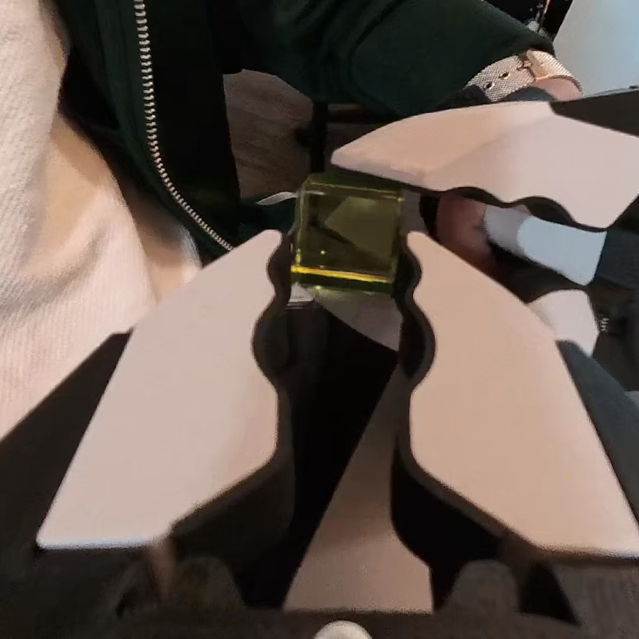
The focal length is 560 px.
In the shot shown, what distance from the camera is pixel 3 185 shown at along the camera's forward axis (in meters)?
0.183

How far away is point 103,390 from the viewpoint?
86 millimetres

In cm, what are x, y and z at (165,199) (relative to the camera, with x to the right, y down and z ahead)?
(-6.8, -5.5, 25.1)

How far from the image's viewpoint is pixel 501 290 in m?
0.106

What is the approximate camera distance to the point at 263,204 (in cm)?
39.2

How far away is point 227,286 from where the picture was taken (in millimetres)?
108

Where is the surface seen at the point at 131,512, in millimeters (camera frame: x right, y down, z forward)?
(-22, 22, 70)

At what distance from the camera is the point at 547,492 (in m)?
0.071

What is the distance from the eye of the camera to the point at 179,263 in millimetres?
269

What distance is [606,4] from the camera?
497 mm

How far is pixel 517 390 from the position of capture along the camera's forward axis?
0.279ft
